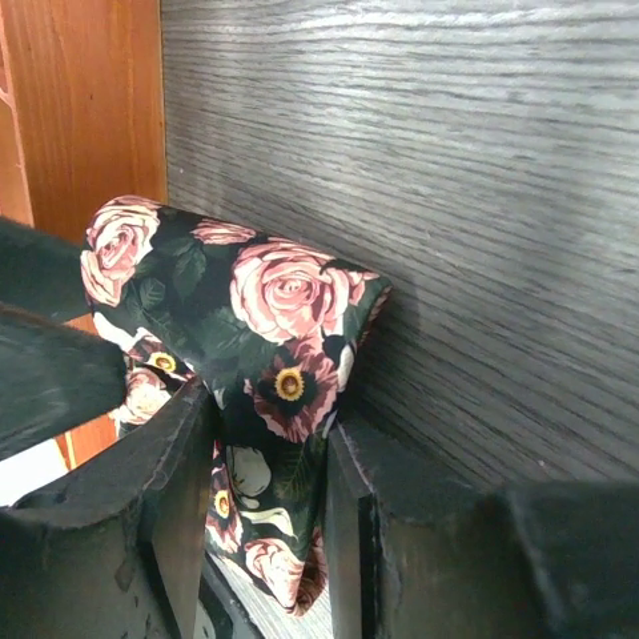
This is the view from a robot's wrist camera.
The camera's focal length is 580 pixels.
State the distance between the gripper fingertips and the fabric @ (225, 305). No need to be exact.

4 centimeters.

